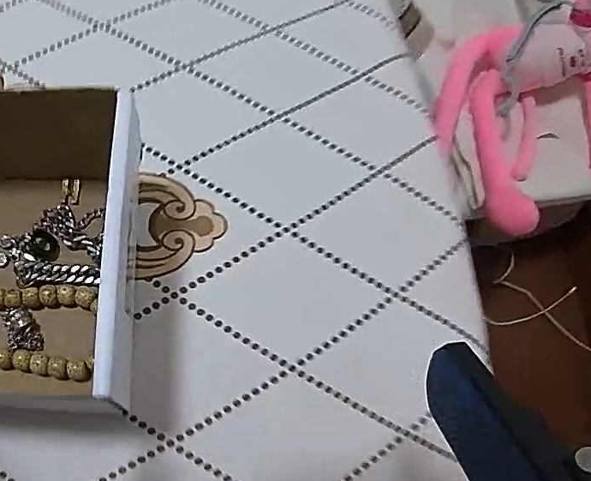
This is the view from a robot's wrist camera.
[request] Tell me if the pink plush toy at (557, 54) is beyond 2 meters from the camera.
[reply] No
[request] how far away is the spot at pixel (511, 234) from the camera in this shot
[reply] Around 0.536 meters
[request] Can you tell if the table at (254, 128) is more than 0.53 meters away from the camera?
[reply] No
